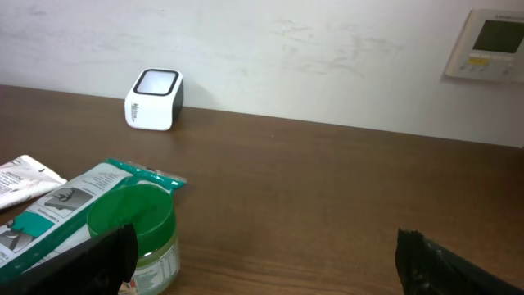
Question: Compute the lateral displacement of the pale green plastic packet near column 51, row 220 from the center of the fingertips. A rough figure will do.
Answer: 0.22 m to the left

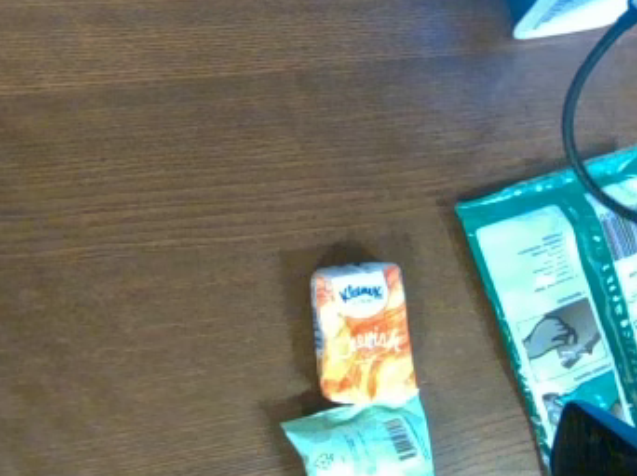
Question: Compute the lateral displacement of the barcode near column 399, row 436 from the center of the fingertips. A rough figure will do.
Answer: 0.08 m to the right

